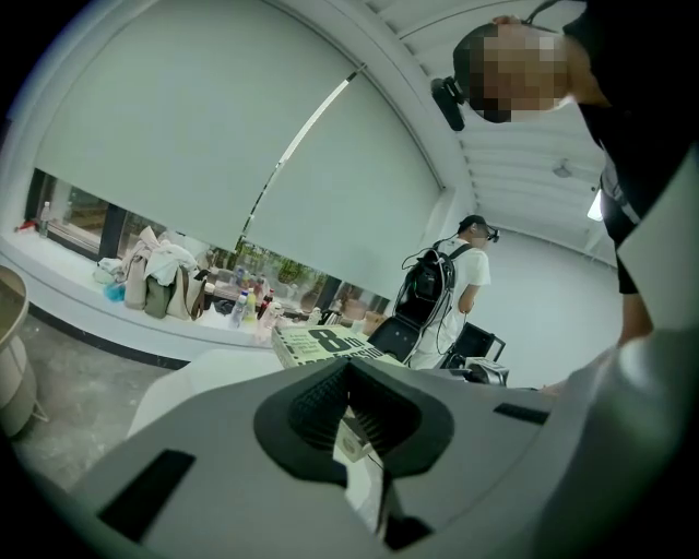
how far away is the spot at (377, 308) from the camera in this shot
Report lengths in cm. Approximately 205.4cm.
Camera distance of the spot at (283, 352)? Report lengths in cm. Its depth is about 23.7cm.
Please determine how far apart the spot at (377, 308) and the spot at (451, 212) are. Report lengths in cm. Somewhere around 162.1cm.
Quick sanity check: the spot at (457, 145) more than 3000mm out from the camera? No
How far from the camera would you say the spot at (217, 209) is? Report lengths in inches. It's 29.5in away.
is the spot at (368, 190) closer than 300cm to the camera Yes
